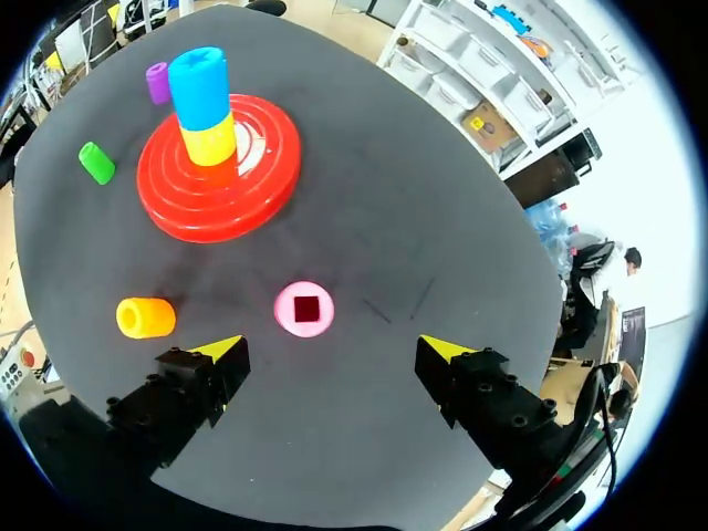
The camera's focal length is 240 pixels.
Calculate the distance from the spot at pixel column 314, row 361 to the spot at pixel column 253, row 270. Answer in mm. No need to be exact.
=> Approximately 91 millimeters.
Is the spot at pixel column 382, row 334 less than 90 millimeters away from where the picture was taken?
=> No.
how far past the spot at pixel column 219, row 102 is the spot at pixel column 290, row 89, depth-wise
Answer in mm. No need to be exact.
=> Approximately 121 millimeters.
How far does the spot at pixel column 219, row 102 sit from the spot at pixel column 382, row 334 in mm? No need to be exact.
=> Approximately 231 millimeters.
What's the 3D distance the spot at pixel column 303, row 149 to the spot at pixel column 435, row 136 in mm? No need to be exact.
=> Approximately 199 millimeters.
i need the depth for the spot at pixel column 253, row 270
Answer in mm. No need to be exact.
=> Approximately 186 millimeters.
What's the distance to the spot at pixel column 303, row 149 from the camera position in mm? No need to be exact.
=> Approximately 224 millimeters.
